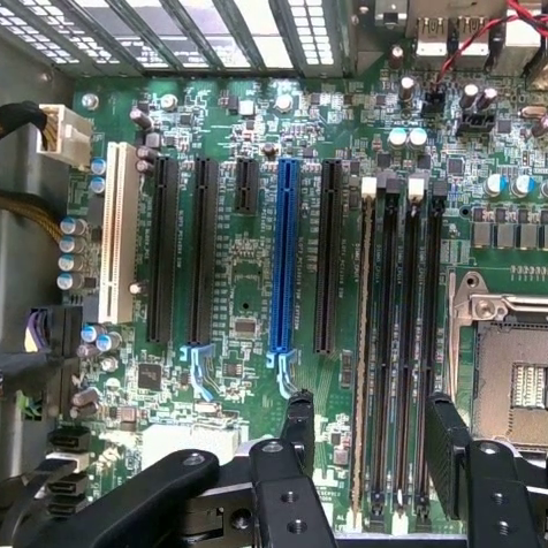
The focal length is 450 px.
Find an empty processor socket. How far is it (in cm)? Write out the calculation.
Position in the image: (532, 373)
Edges: (528, 450), (534, 325)
Span in the image = √((534 − 528)² + (450 − 325)²) = 125 px
True span ≈ 5.7 cm
Distance = focal length × true span / span in the image = 450 × 5.7 / 125 = 20.5 cm
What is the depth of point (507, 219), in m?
0.210
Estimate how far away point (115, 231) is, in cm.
21.1
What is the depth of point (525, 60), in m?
0.195
